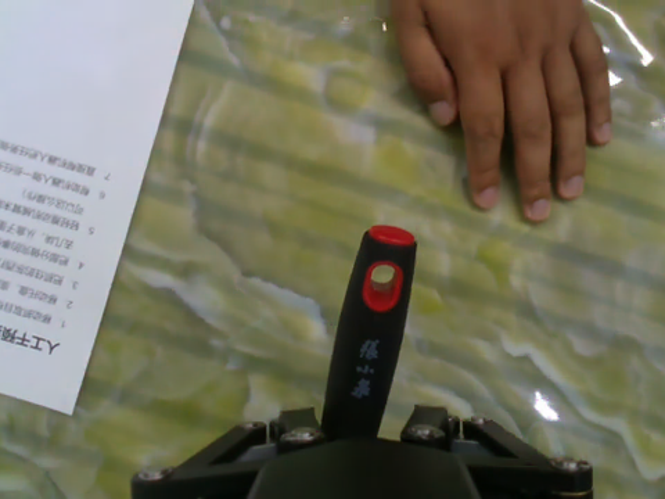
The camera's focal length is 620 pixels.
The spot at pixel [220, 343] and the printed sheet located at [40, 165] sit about 14.5 centimeters from each other.
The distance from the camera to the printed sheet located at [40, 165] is 37.3 centimeters.
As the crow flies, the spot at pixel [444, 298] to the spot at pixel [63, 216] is 22.6 centimeters.
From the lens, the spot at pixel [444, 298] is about 37.1 centimeters away.
